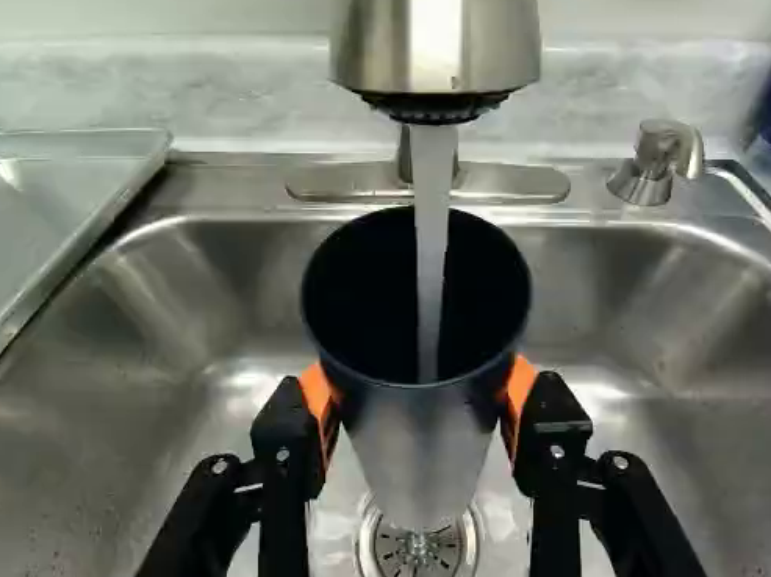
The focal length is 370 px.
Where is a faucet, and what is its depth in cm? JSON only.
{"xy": [437, 11], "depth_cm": 7.8}
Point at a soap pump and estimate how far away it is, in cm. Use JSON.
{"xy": [656, 161], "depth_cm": 31.1}
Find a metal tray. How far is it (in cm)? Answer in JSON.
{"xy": [19, 254], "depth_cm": 29.7}
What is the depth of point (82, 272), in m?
0.28
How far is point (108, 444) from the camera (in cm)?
30.4
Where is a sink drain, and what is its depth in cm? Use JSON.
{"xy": [418, 563], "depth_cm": 34.5}
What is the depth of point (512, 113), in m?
0.38
